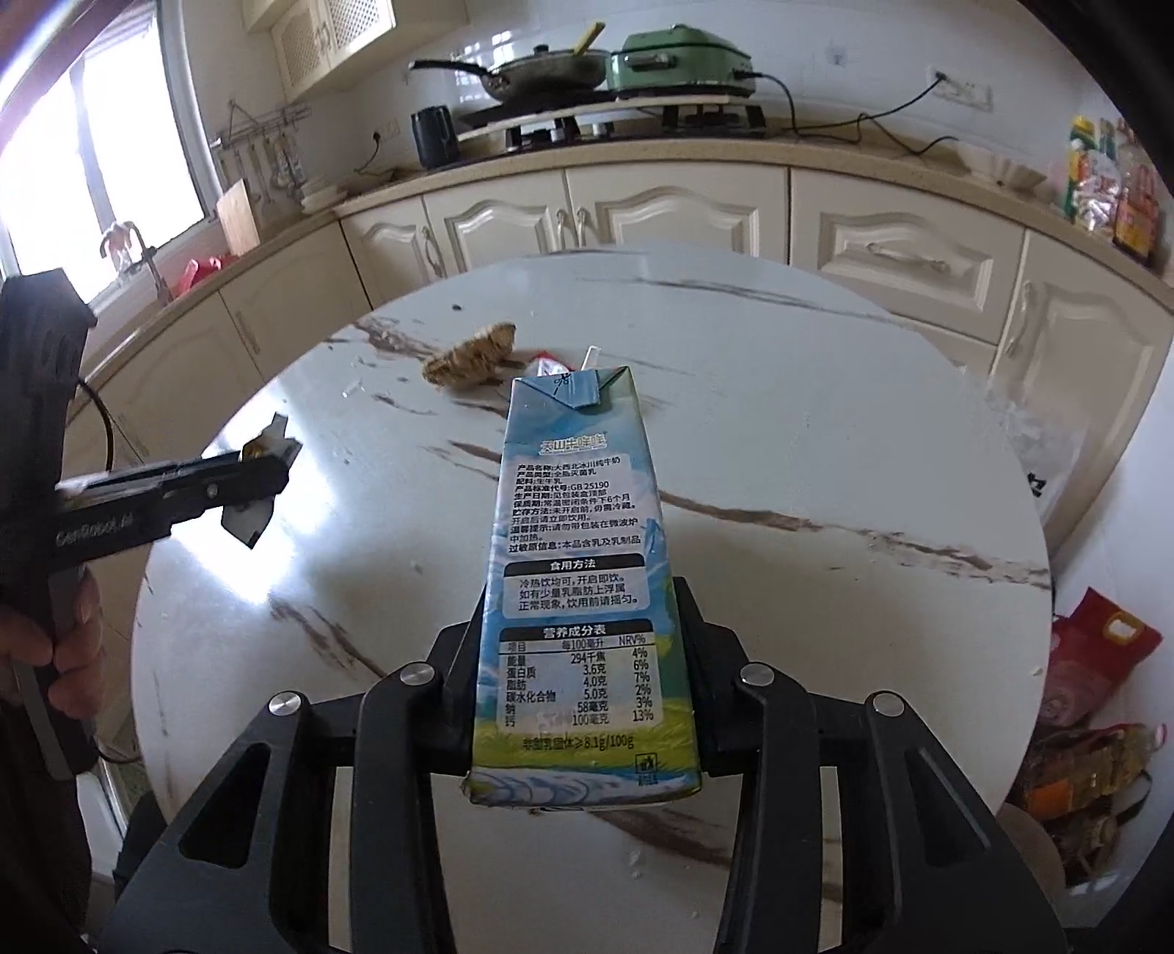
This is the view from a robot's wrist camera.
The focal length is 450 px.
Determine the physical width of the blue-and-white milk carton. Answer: approximately 3.7 centimeters
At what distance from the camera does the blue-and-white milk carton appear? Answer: approximately 9.3 centimeters
